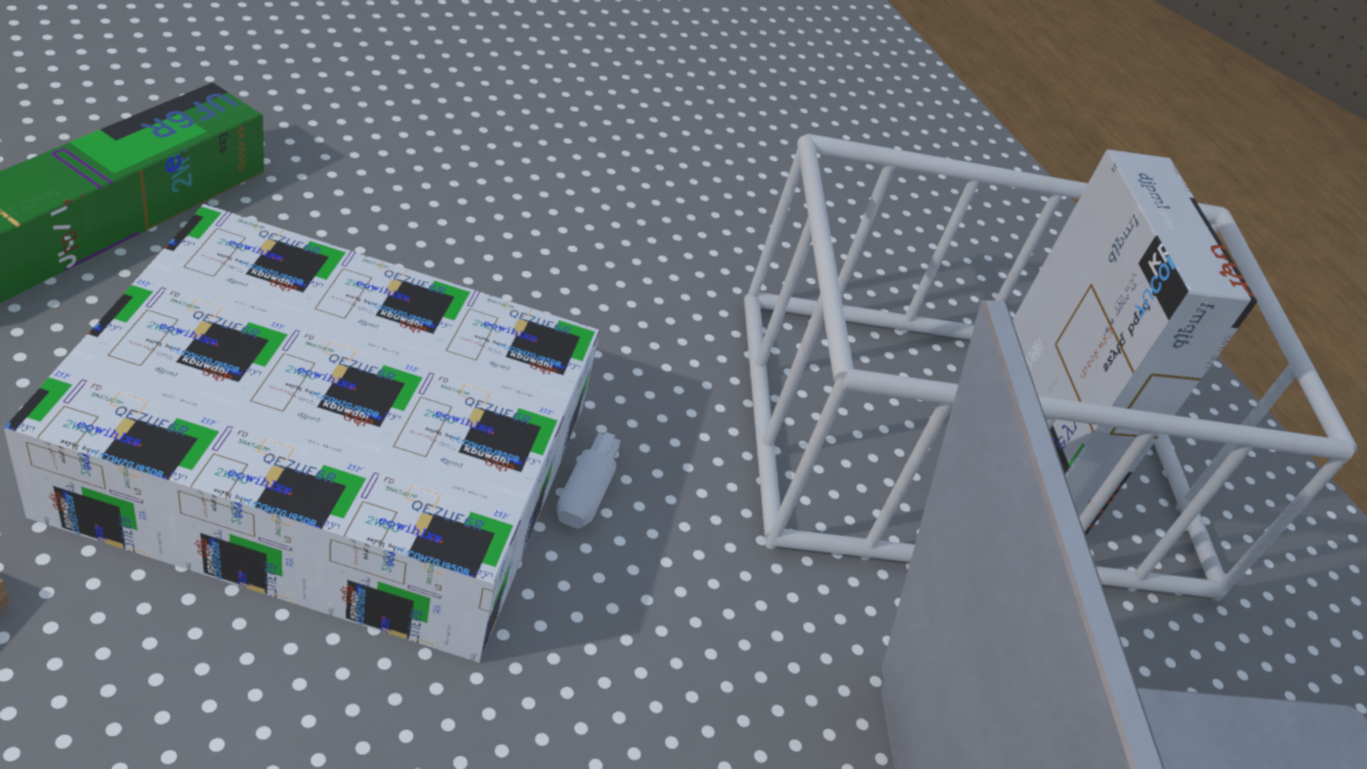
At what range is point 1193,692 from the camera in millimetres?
576

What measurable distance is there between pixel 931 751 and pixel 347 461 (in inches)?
10.10

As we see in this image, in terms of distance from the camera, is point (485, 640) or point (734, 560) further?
point (734, 560)

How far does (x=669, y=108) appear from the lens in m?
0.846

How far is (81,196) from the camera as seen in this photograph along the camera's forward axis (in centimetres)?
60.2

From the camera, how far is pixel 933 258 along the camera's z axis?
693mm

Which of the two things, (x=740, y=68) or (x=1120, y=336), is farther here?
(x=740, y=68)

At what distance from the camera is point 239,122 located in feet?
2.190

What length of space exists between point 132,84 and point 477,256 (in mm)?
242

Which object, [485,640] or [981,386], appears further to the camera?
[485,640]

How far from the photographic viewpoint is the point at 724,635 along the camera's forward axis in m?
0.554

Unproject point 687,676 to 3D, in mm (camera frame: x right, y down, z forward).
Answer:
(2, 127, 535)

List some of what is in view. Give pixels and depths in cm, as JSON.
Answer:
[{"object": "plug", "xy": [588, 482], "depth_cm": 58.1}]

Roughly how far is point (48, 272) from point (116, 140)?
0.257ft

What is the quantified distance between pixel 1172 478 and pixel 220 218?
0.517 meters

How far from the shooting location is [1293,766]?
1.828ft

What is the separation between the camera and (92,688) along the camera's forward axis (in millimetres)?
473

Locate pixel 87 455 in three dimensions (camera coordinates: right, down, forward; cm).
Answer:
(-23.1, 2.7, 47.8)
